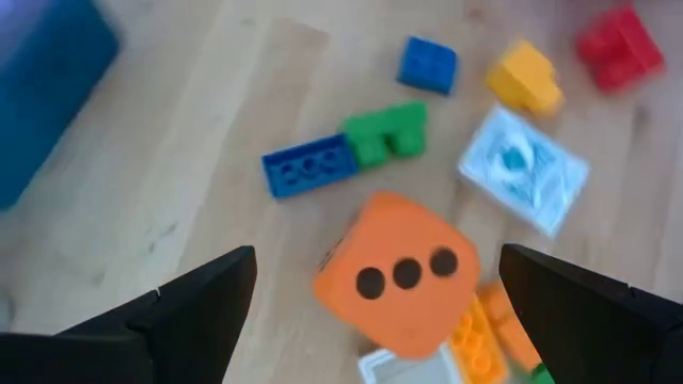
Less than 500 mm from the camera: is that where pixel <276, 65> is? yes
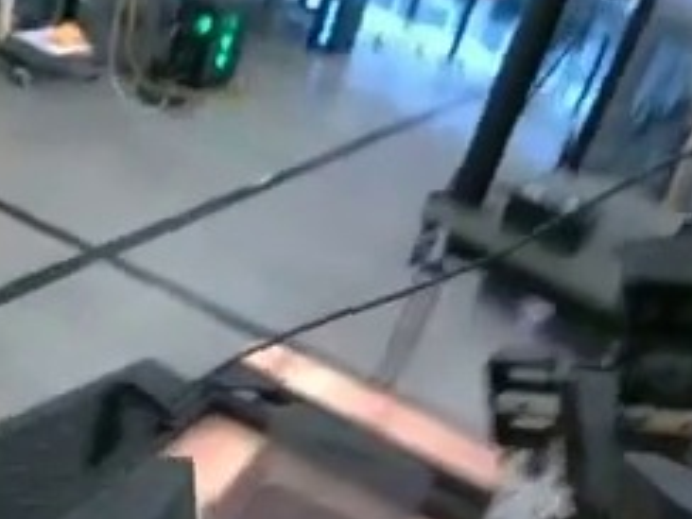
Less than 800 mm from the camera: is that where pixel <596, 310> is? no
